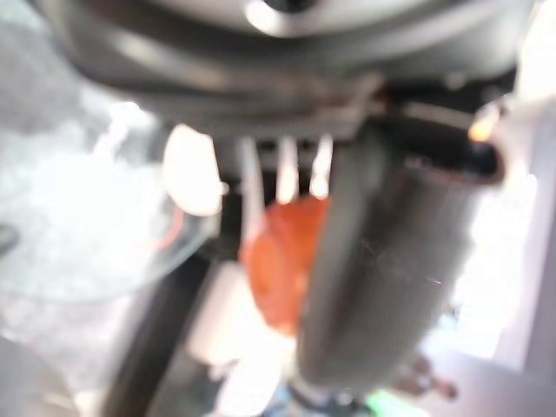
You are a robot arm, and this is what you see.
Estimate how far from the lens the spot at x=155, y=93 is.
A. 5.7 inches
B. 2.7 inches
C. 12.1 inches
B
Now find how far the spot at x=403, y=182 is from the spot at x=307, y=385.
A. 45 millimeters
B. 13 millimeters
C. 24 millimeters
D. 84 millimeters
D
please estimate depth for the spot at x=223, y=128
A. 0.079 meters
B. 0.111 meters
A
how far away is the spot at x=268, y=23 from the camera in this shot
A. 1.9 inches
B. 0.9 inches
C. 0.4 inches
A
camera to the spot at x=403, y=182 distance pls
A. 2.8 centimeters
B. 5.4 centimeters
B
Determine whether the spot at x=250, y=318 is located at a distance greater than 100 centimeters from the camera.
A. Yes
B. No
B
